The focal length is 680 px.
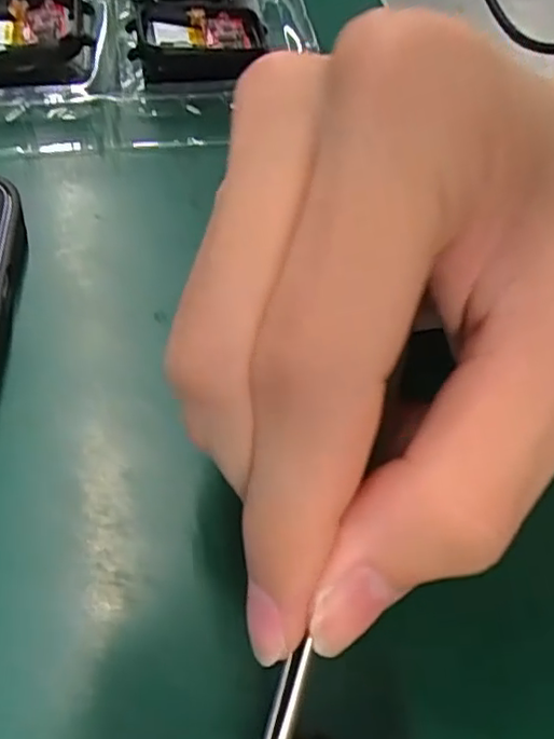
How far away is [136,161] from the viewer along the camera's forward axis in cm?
22.2

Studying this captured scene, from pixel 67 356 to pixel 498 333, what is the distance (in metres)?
0.180

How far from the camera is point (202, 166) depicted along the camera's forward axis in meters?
0.226

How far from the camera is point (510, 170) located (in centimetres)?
11.8

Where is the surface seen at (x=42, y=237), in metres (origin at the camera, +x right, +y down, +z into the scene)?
(-0.081, -0.045, 0.233)

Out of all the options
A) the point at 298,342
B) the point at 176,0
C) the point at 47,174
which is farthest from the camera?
the point at 176,0

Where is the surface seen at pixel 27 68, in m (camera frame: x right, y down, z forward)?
(-0.081, -0.097, 0.220)

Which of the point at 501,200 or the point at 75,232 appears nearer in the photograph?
the point at 501,200

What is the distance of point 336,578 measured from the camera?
0.349 ft

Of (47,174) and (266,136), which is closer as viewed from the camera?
(266,136)

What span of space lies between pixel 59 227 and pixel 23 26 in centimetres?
6.7

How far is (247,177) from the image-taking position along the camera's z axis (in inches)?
4.67

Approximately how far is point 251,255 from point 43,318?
159 mm

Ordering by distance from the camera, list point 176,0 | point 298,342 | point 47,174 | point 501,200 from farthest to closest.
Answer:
point 176,0
point 47,174
point 501,200
point 298,342

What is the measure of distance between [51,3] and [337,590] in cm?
22.3

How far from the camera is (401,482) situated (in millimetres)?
107

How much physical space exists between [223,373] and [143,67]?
164mm

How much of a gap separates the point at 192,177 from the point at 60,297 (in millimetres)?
65

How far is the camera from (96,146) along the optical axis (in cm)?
21.8

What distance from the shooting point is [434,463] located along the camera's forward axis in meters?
0.108

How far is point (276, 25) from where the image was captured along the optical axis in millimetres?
256

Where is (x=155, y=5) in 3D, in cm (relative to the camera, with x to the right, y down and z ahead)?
(-4.4, -12.9, 24.9)
